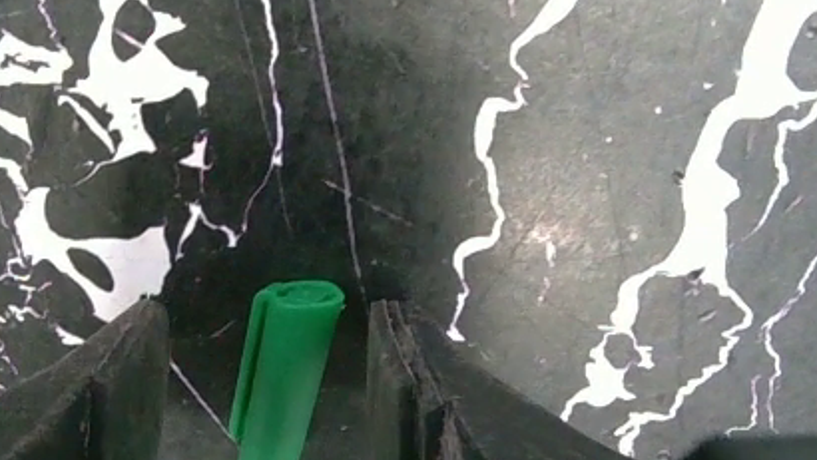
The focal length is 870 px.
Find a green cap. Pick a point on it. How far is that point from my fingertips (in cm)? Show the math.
Where the fingertips would meet: pixel (265, 320), depth: about 14.9 cm
Green cap: pixel (297, 305), depth: about 14.6 cm
Forward = object depth - fingertip depth = 14.6 - 14.9 = -0.3 cm
Right of the fingertips: about 0.6 cm
Down from the fingertips: about -0.3 cm
Distance = sqrt(forward^2 + right^2 + down^2) = sqrt((-0.3)^2 + 0.6^2 + (-0.3)^2) = 0.7 cm
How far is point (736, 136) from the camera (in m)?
0.14
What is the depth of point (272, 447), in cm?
15.9
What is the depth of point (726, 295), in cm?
14.7
